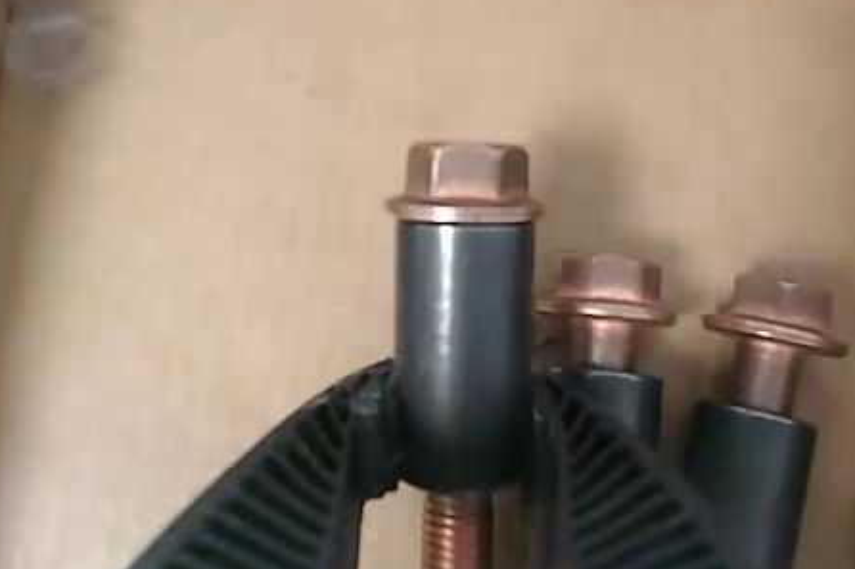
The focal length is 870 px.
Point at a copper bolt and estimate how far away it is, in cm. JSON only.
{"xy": [775, 315], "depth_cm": 14.5}
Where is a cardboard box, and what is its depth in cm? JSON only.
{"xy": [771, 27], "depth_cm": 17.0}
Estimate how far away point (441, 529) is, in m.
0.12
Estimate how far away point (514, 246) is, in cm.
11.8
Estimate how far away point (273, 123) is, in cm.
16.8
